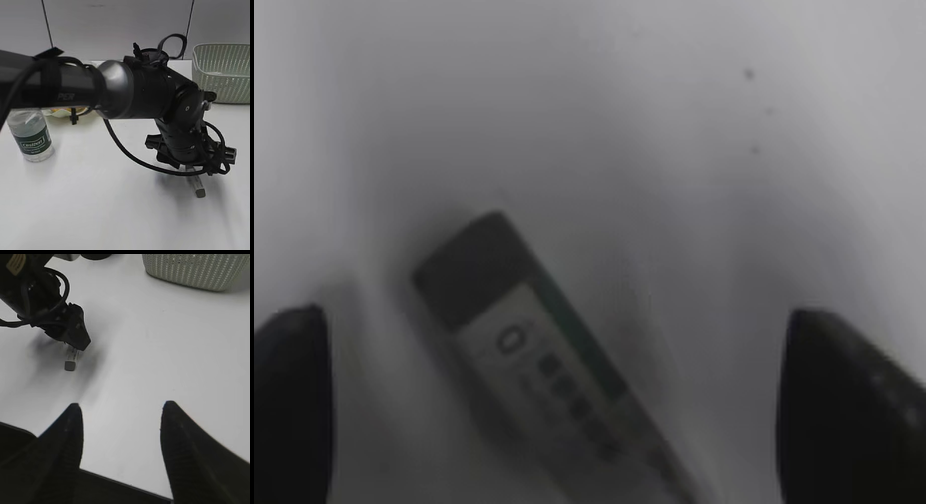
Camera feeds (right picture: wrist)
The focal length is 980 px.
Q: How far away along the pointing direction is the eraser at pixel (570, 437) from the gripper fingertips?
A: 1.6cm
Q: Before grasping the eraser at pixel (570, 437), what lateral and vertical alignment move is needed?
A: right 0.2cm / down 1.8cm
